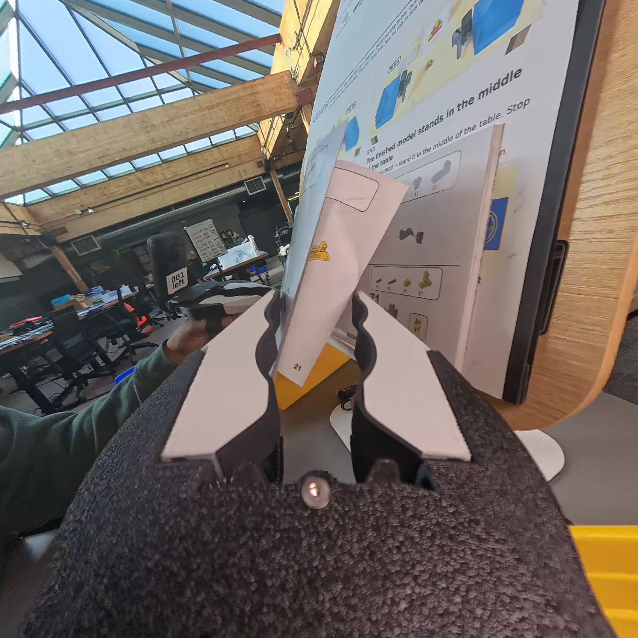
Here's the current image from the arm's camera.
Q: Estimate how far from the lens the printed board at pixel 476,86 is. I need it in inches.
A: About 5.2 inches.
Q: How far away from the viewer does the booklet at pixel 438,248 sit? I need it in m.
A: About 0.152 meters.
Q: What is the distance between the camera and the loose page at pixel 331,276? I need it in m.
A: It's 0.133 meters away.
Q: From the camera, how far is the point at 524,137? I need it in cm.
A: That's 11.4 centimeters.
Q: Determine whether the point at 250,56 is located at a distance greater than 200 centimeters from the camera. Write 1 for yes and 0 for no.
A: 1
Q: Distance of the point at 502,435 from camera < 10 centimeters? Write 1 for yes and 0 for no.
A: 1
